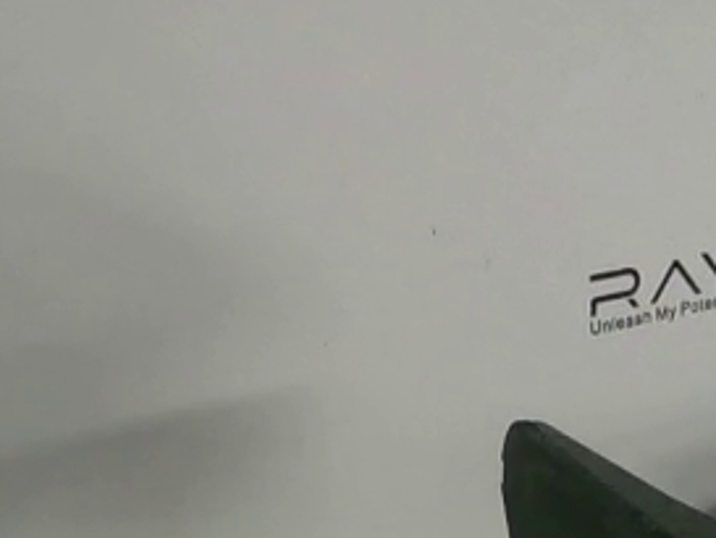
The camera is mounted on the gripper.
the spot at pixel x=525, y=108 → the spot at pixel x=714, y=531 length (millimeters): 109
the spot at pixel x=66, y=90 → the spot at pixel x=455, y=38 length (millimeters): 69
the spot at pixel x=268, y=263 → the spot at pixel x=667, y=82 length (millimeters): 88
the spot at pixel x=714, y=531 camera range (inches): 3.9
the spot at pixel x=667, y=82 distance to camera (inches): 8.2
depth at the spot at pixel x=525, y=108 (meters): 0.195
